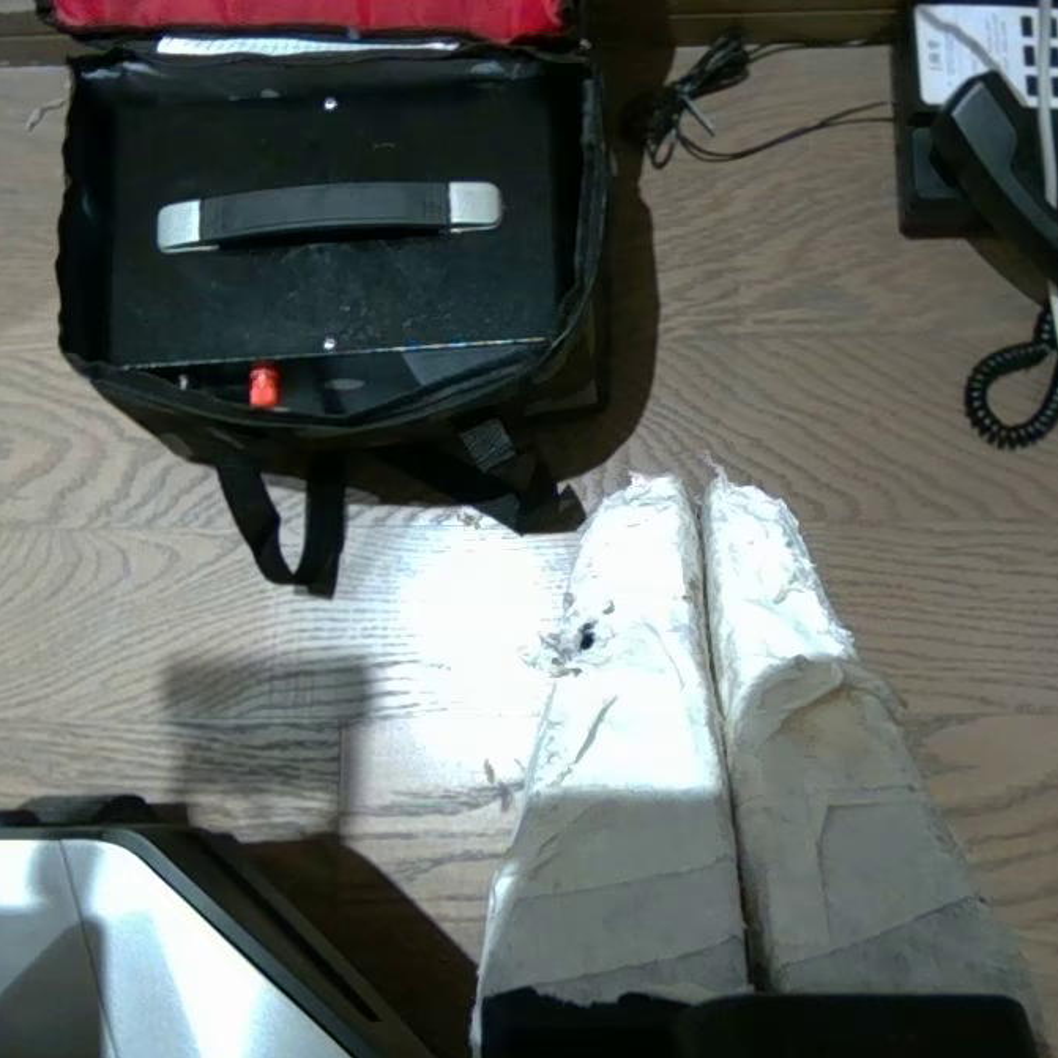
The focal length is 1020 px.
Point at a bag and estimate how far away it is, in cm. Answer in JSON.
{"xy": [374, 163], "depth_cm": 59.4}
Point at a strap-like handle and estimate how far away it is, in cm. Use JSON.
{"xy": [242, 478], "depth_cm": 59.6}
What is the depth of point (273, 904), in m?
0.482
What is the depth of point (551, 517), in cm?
71.1
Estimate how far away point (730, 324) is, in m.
0.734
